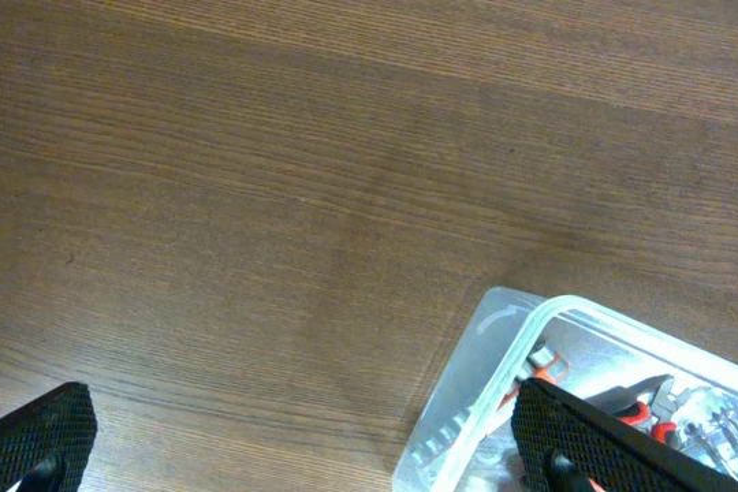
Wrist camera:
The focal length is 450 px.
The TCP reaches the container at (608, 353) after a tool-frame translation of 21.0 cm to the right, 12.8 cm down and 17.2 cm forward.
